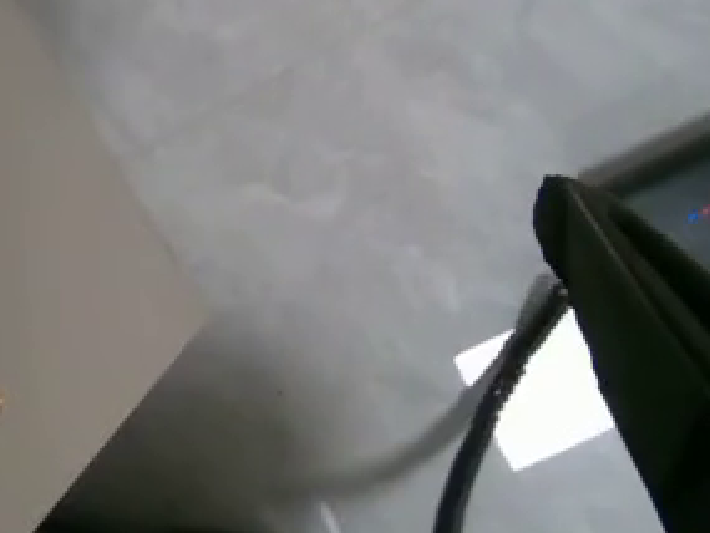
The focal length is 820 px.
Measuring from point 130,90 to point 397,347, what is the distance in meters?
0.331

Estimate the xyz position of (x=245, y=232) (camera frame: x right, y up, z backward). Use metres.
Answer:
(-0.099, 0.030, -0.726)

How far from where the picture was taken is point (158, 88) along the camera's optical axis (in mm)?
715

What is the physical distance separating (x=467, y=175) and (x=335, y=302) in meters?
0.158

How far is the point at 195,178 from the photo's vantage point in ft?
2.367

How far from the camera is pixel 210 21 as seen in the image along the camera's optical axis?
2.341 feet

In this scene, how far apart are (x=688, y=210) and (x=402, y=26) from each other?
10.90 inches

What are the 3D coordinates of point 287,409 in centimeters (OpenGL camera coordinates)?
(-6.3, -13.0, -74.9)

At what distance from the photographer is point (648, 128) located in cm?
75.3

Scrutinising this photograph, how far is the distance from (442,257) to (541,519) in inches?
9.74

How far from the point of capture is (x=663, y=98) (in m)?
0.752

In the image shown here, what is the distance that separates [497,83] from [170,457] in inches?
17.49

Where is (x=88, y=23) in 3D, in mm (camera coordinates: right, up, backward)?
(-243, 224, -708)

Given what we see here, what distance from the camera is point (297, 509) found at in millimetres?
772

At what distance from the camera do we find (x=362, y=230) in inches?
28.79

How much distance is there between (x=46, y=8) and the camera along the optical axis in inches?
27.79

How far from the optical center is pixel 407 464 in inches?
29.88

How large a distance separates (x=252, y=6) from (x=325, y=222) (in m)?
0.204
